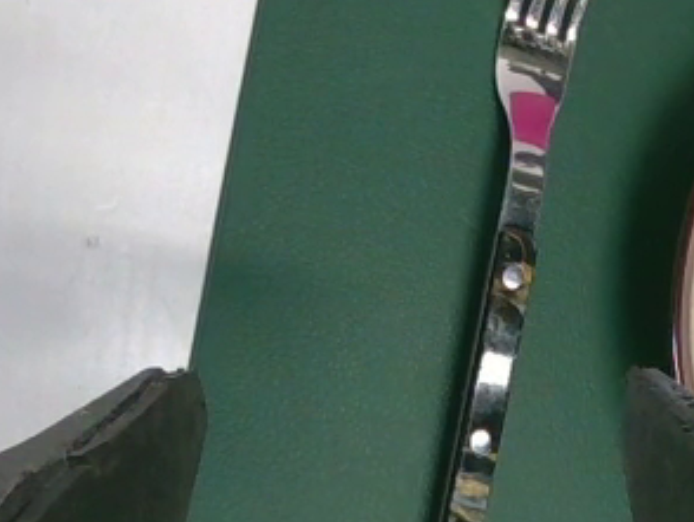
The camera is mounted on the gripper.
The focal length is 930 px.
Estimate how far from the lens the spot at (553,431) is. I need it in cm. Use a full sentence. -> The spot at (553,431) has a depth from the camera of 26.8 cm.
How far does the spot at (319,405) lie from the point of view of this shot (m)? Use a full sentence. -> The distance between the lens and the spot at (319,405) is 0.247 m.
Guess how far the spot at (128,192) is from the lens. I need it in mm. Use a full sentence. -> Along the camera's viewing axis, the spot at (128,192) is 232 mm out.
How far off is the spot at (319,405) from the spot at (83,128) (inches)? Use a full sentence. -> The spot at (319,405) lies at a distance from the spot at (83,128) of about 3.6 in.
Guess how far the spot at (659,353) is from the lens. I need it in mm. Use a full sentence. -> The estimated depth of the spot at (659,353) from the camera is 280 mm.
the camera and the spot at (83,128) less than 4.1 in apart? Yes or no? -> no
